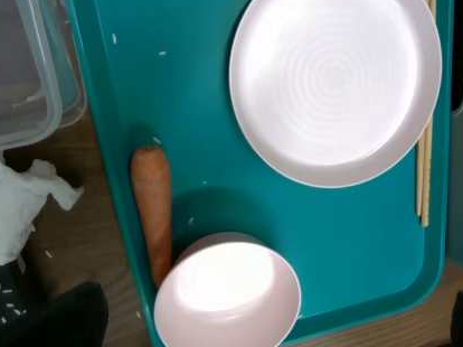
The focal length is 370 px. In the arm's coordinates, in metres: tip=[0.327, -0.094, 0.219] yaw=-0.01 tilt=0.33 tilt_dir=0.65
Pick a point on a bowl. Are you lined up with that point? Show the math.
Bowl: at (228, 300)
Going straight down, the gripper lands at: (209, 147)
Error right in the image ≈ 0.011 m
Error up in the image ≈ -0.143 m
Image right, in the arm's axes = (cos(yaw), sin(yaw)) = (cos(-0.01), sin(-0.01)) = (1.000, -0.010)
Image up, in the arm's axes = (-sin(yaw), cos(yaw)) = (0.010, 1.000)
Move = error right × image right + error up × image up = 0.011 × (1.000, -0.010) + (-0.143) × (0.010, 1.000) = (0.010, -0.143) m
Target = tip + move = (0.327, -0.094) + (0.010, -0.143) = (0.337, -0.237) m
Length of the move = √(0.010² + (-0.143)²) = 0.143 m
Lined up (within 0.02 m)? 0.143 ≥ 0.02, so no
